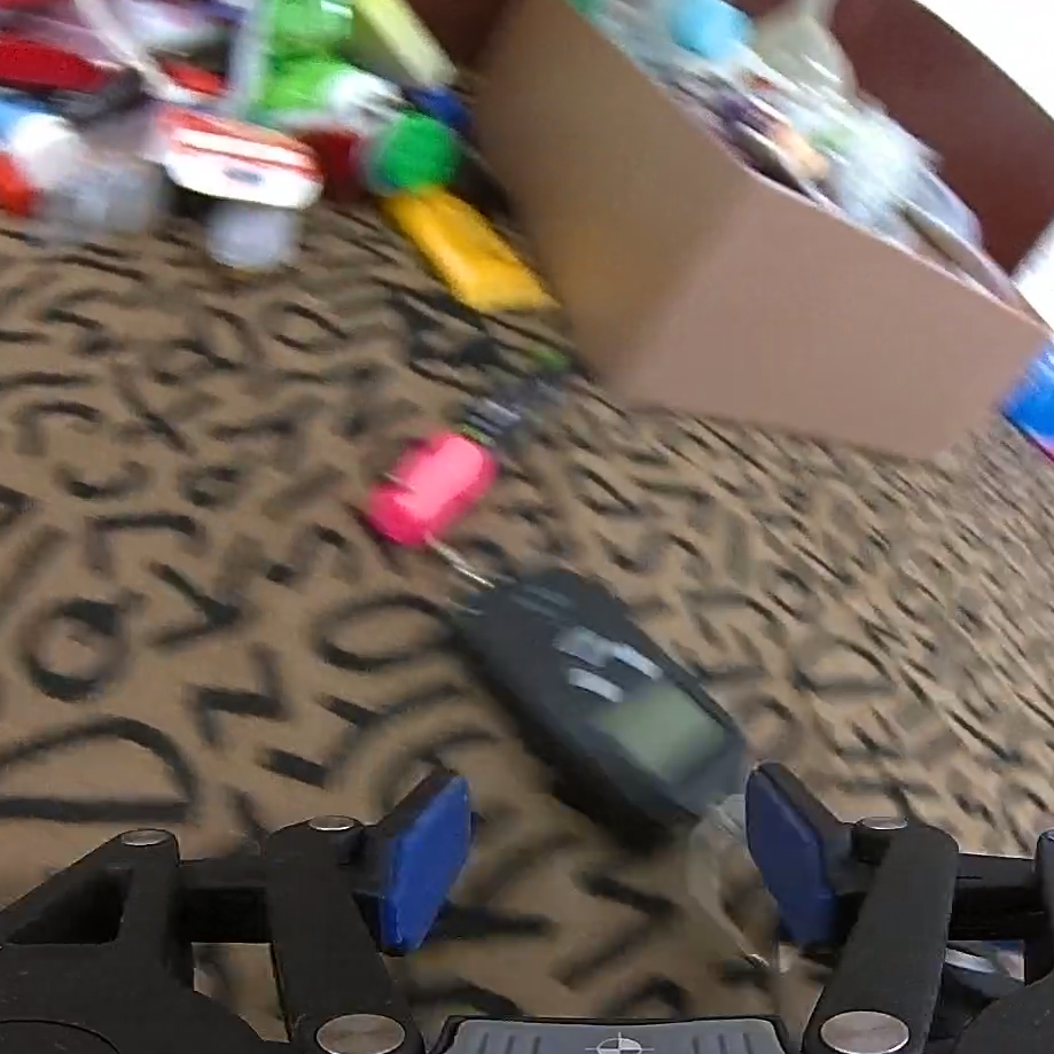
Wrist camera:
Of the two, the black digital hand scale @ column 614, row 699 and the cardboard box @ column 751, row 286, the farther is the cardboard box.
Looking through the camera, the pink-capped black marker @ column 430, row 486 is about 26.2cm away.
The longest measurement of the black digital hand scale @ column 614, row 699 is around 8.4cm.
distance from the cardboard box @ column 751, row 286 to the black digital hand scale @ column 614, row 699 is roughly 20.2cm
